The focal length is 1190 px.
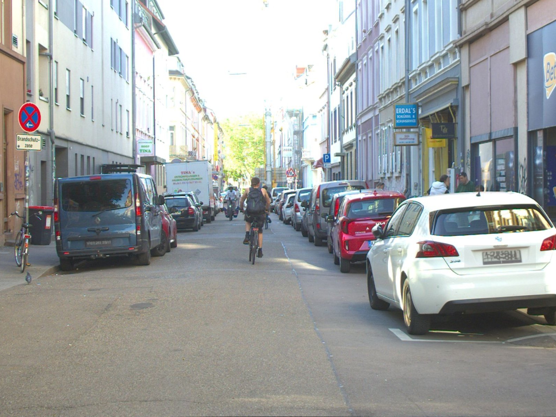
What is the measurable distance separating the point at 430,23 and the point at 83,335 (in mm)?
27709

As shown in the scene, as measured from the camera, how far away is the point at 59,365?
10.4 meters

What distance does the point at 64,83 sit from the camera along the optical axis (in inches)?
1507

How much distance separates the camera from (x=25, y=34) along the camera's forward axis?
32.1 meters

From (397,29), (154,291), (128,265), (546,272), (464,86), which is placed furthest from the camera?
(397,29)

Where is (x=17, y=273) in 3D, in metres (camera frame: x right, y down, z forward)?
(-4.80, 1.18, 21.90)

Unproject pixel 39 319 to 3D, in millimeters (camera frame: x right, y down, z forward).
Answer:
(-2788, 1286, 13916)

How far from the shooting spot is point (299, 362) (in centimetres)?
1052

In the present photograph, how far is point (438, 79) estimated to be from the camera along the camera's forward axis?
119 ft

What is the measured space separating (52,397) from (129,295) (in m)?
8.29

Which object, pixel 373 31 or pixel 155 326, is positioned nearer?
pixel 155 326

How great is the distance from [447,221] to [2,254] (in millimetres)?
15491

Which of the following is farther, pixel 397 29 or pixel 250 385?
pixel 397 29

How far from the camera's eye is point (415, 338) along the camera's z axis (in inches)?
488

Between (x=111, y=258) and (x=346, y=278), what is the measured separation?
8.22m

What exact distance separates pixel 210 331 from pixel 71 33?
28972 mm

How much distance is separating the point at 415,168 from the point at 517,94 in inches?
685

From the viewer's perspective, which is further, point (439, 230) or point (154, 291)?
point (154, 291)

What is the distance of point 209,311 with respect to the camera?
47.5 feet

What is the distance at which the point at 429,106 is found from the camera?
37353 mm

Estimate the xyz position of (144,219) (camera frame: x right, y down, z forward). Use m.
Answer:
(-2.73, 0.23, 24.21)

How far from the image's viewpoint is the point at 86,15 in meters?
43.5

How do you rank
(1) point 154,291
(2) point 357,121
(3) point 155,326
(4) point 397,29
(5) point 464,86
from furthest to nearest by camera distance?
(2) point 357,121 > (4) point 397,29 > (5) point 464,86 > (1) point 154,291 > (3) point 155,326
